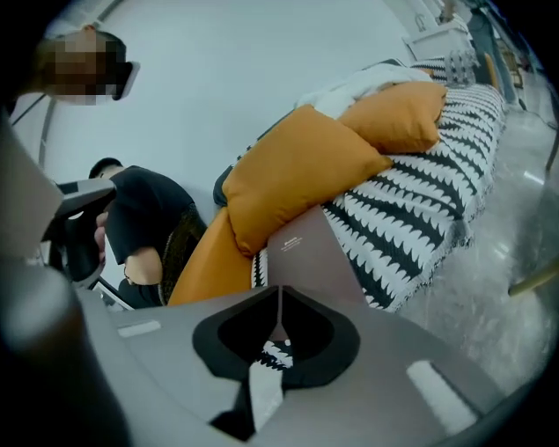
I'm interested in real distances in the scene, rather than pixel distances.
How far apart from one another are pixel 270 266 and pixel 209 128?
25.88 inches

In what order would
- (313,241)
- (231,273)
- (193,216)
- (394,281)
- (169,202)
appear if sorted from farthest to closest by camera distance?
(193,216)
(169,202)
(231,273)
(313,241)
(394,281)

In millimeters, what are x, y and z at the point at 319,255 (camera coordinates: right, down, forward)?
(65, 52, 206)

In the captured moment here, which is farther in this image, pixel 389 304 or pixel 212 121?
pixel 212 121

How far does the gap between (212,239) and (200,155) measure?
46.5 centimetres

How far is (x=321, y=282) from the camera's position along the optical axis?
0.583 ft

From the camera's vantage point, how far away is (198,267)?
10.34 inches

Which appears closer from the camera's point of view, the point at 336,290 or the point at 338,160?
the point at 336,290

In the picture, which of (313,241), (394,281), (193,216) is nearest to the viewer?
(394,281)

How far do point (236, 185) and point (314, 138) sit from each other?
269 millimetres

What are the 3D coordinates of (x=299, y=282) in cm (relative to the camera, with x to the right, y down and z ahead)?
(3.2, 9.4, 20.3)

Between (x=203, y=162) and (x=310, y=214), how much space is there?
1.946 feet

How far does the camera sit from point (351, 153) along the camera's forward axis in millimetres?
244

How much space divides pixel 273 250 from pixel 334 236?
0.465ft

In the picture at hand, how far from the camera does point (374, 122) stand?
0.732 ft

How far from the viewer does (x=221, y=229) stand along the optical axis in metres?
0.414

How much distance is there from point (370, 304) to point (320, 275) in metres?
0.087

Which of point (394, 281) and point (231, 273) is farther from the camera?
point (231, 273)

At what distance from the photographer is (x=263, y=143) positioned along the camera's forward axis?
0.376 m

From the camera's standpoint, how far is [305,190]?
0.283m

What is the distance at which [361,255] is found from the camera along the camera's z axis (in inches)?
7.25

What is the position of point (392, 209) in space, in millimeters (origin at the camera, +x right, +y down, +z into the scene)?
(187, -22, 181)

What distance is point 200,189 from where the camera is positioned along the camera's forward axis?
62.6cm
